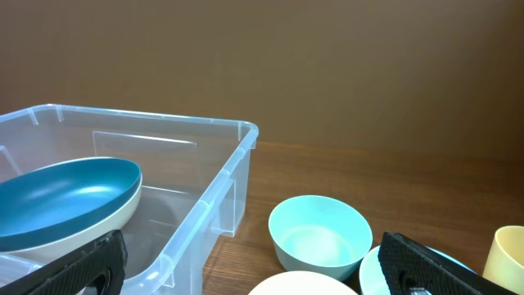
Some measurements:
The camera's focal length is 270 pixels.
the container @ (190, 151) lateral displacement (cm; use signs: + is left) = +10.8
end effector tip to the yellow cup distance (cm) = 26.7
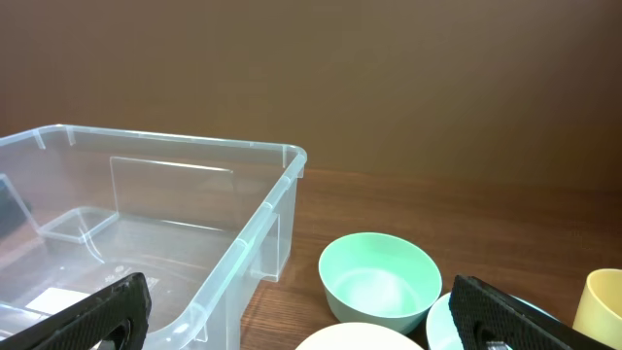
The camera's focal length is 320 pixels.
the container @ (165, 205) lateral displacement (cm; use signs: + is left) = +20.5
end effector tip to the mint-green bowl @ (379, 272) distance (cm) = 29.2
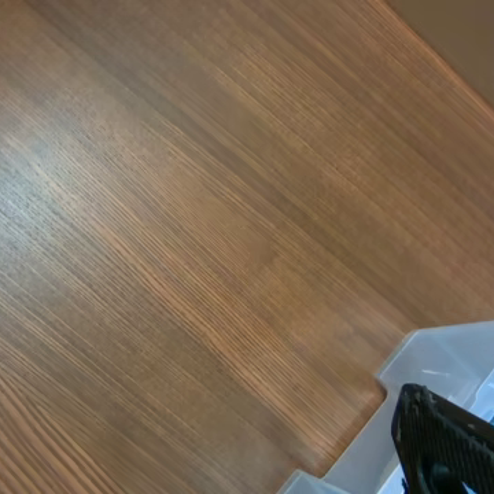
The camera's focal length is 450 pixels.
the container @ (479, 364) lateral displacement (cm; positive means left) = -19.3
